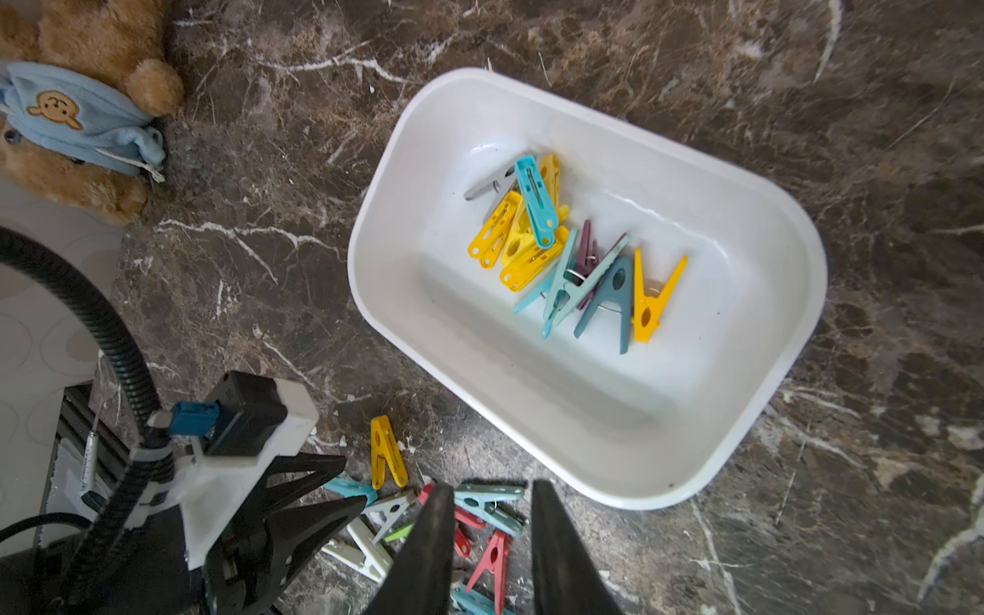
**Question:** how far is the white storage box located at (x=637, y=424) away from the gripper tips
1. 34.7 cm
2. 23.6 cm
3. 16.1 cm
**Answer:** 3. 16.1 cm

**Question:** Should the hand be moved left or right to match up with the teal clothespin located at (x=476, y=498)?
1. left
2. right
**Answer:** 1. left

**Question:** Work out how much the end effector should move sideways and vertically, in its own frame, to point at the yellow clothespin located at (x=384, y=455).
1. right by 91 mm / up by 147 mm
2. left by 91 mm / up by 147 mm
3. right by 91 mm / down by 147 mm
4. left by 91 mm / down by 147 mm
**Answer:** 4. left by 91 mm / down by 147 mm

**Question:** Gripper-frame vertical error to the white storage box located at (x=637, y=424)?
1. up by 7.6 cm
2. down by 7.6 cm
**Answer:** 2. down by 7.6 cm

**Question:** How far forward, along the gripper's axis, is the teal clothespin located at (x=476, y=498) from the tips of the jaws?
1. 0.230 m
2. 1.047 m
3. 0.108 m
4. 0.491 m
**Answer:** 3. 0.108 m

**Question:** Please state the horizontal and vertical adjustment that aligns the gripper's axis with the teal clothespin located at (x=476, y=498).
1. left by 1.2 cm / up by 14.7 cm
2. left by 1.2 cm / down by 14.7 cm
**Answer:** 2. left by 1.2 cm / down by 14.7 cm

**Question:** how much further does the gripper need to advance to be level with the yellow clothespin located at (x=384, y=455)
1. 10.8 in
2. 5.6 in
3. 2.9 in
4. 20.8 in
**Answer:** 2. 5.6 in

